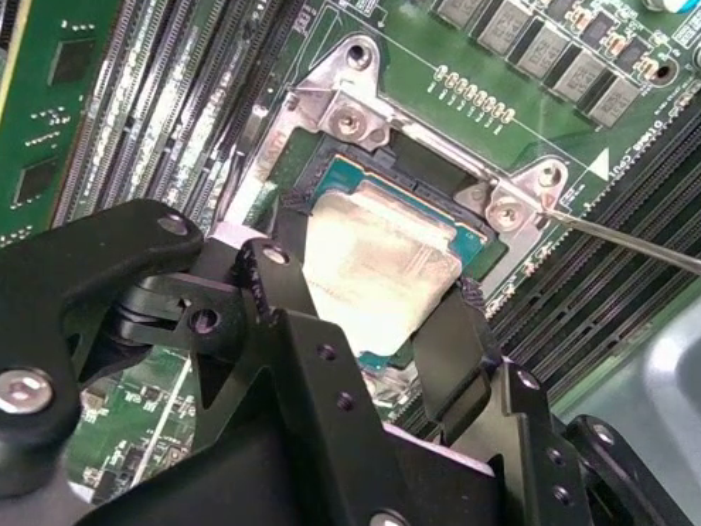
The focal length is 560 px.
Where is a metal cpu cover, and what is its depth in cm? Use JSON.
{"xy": [383, 264], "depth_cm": 14.3}
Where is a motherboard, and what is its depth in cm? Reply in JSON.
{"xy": [373, 97], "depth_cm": 12.9}
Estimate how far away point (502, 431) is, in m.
0.10
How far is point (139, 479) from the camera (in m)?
0.21
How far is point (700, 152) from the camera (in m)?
0.14
